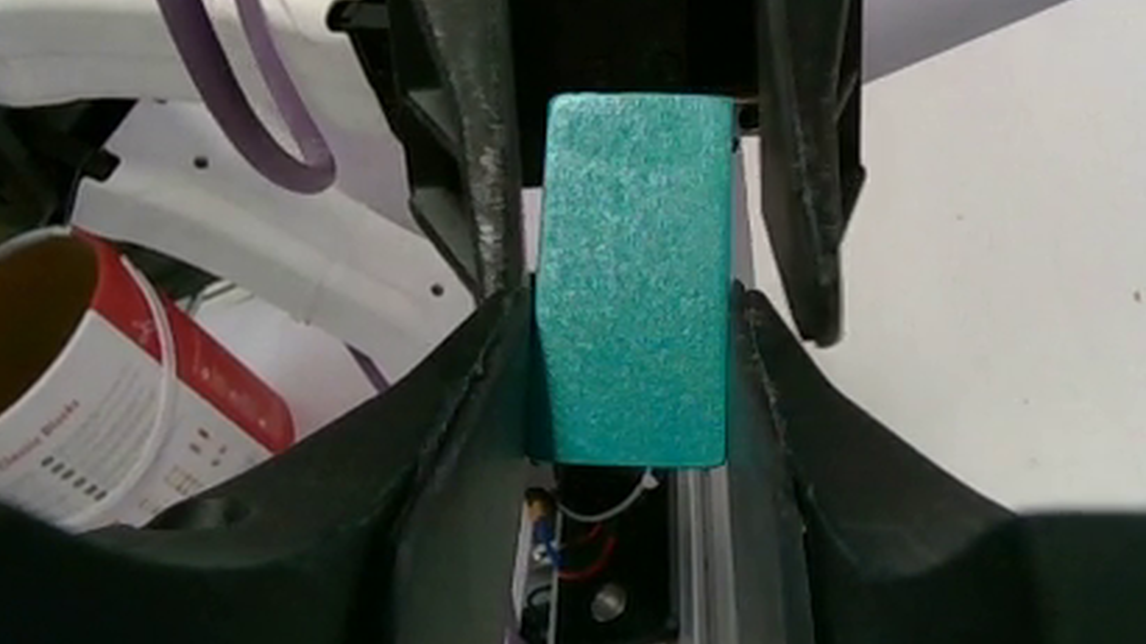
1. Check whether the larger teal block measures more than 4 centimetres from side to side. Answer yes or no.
No.
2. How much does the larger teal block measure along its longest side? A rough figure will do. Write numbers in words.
Five centimetres.
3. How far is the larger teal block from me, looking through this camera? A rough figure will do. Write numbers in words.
Fifteen centimetres.
